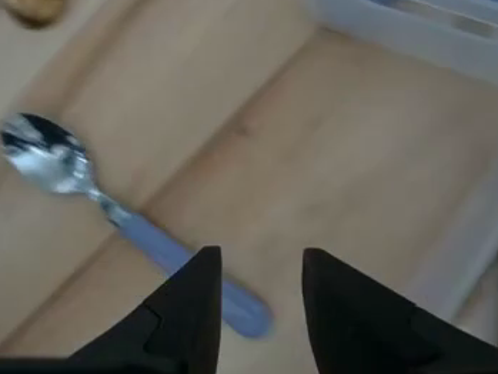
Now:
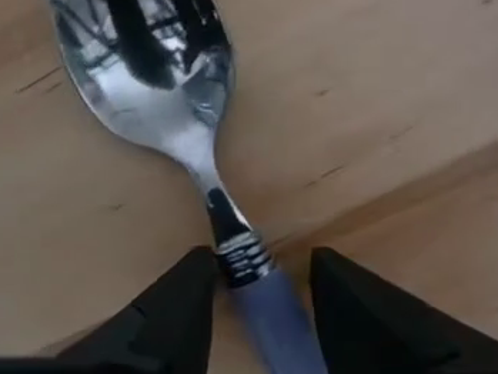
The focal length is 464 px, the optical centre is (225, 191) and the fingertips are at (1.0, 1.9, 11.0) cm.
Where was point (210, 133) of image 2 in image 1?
[85, 180]
